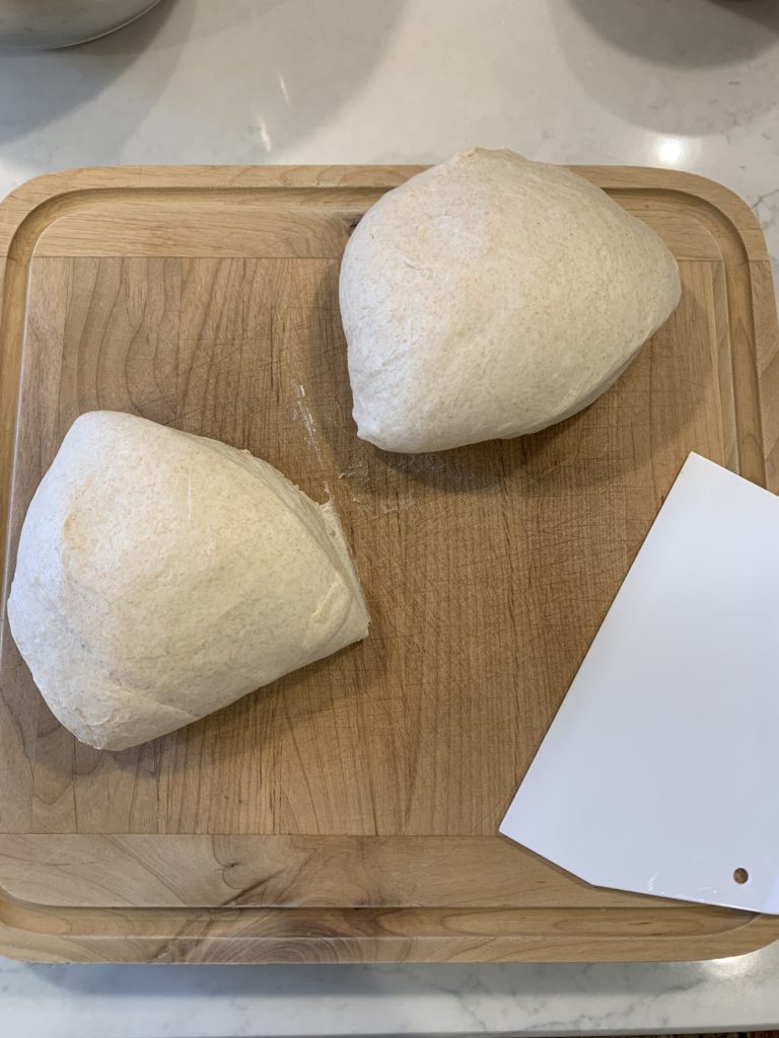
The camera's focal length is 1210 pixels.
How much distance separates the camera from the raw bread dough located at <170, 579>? 55.5 cm
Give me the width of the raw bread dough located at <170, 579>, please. 16.0 cm
